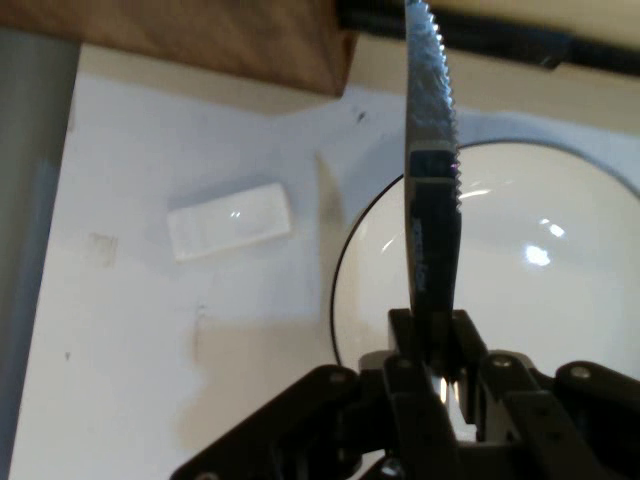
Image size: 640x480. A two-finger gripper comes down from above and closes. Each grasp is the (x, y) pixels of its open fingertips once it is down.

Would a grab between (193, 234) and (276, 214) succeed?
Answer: No

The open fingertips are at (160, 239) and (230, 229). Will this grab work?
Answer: No

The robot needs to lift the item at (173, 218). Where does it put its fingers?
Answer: [[225, 182], [244, 266]]

